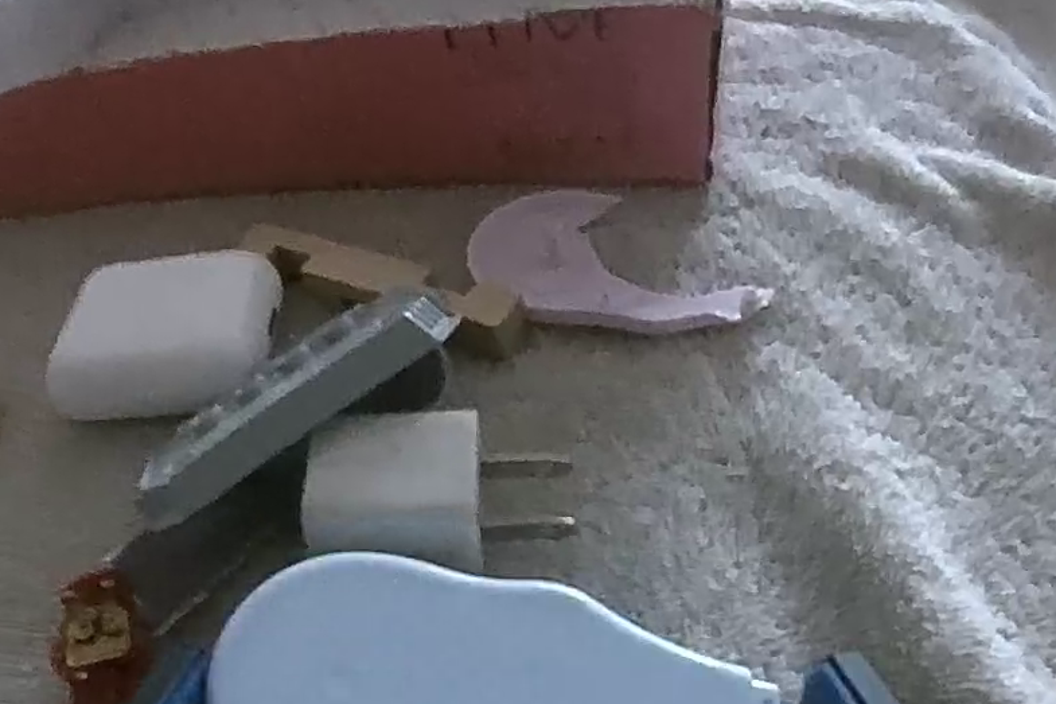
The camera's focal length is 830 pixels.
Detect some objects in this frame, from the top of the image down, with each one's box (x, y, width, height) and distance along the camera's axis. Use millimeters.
- small wooden block: [241, 225, 286, 134]; 168 mm
- gray plastic bar: [139, 291, 318, 238]; 133 mm
- white power adapter: [300, 409, 273, 160]; 131 mm

